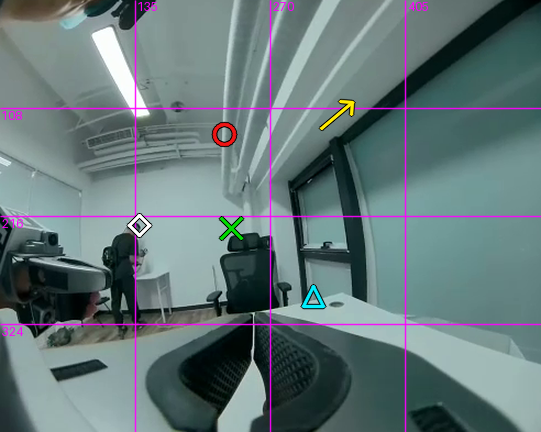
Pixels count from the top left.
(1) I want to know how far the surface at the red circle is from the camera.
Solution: 136 centimeters.
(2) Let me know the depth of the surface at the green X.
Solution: 297 centimeters.
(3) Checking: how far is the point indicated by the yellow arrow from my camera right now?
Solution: 84 centimeters.
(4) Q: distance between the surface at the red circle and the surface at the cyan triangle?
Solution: 201 centimeters.
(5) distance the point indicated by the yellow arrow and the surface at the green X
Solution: 259 centimeters.
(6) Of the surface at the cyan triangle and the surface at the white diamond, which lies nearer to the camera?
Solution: The surface at the cyan triangle.
